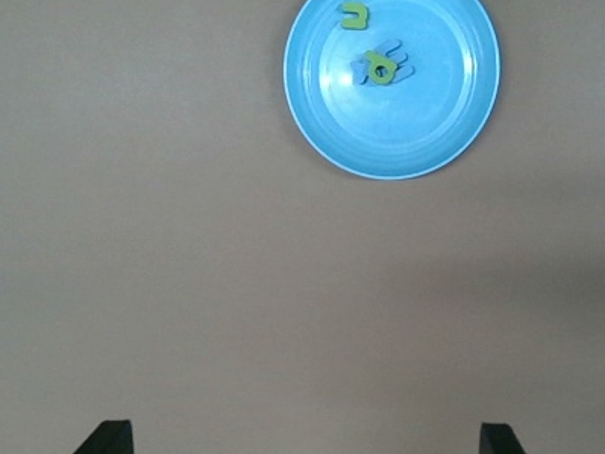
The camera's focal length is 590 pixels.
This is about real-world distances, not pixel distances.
From point (264, 119) to point (78, 44) it is 19.8cm.
Along the camera's viewing axis, point (517, 384) is 59.9cm out.
The segment joining point (99, 243) and point (425, 119) has a length of 35.7cm.
